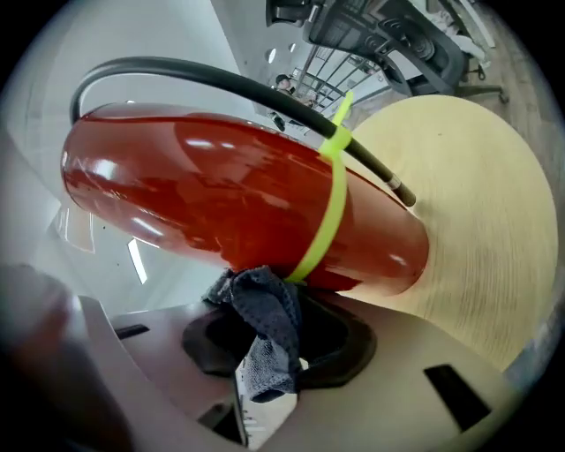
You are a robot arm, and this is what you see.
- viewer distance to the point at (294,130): 413 cm
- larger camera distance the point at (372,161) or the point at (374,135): The point at (374,135)
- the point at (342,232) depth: 9 cm
